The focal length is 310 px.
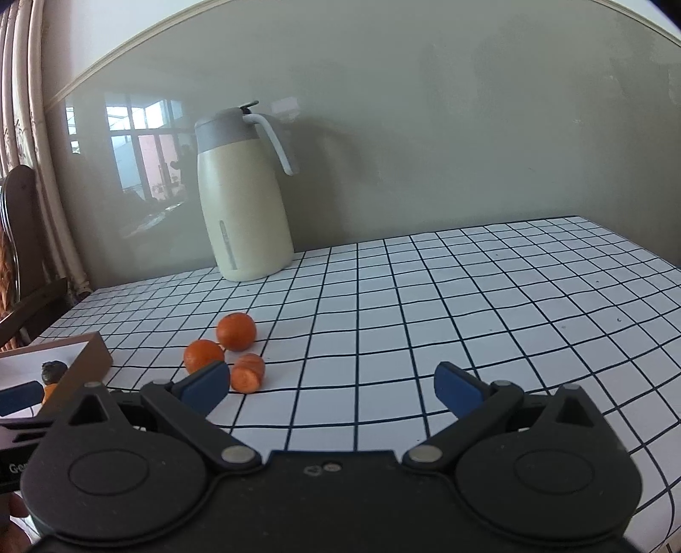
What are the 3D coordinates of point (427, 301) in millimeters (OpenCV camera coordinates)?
(103, 14, 342)

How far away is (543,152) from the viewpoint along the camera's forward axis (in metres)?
0.49

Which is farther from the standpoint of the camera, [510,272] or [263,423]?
[510,272]

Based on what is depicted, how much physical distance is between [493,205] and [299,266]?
0.39 metres

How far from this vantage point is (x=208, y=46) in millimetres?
455

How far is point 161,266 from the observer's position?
2.138 ft

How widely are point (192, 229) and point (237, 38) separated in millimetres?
405

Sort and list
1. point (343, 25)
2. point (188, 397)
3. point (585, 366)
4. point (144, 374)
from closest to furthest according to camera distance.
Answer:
point (188, 397), point (585, 366), point (144, 374), point (343, 25)

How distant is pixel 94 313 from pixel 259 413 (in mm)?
507

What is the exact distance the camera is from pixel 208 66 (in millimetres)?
473

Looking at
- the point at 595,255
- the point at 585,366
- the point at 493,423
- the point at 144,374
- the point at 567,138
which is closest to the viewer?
the point at 493,423

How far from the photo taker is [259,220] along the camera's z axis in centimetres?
46.6

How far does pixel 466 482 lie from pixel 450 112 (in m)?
0.59

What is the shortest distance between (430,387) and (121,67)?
0.84 meters

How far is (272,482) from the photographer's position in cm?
4.9

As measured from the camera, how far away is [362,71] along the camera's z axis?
467 millimetres

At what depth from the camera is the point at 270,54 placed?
46.2 cm

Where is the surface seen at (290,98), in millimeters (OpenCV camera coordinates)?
(-78, -343, 497)

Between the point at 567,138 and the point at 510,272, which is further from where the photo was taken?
the point at 567,138

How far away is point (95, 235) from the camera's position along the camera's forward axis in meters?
0.64

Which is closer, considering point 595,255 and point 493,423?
point 493,423

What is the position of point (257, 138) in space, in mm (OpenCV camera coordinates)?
(-119, -234, 447)

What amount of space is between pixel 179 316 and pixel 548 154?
725 mm
